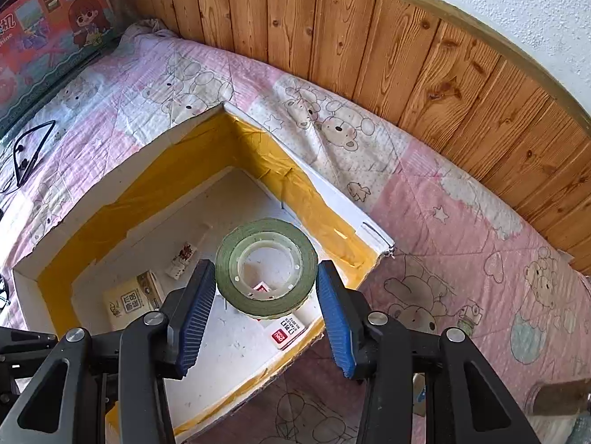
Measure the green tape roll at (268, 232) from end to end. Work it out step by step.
Actual size ≈ 4.7 cm
Edge pixels: (241, 310), (289, 223)
Apparent size = √((289 − 241)² + (310 − 223)²) = 99 px
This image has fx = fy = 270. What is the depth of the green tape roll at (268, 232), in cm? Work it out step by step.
Distance from the camera = focal length × actual size ÷ apparent size = 270 × 4.7 ÷ 99 = 12.8 cm
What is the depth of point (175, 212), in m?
0.344
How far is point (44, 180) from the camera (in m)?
0.376
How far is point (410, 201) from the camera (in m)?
0.345
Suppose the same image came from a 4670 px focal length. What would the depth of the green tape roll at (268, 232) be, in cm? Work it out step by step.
Distance from the camera = focal length × actual size ÷ apparent size = 4670 × 4.7 ÷ 99 = 221.7 cm
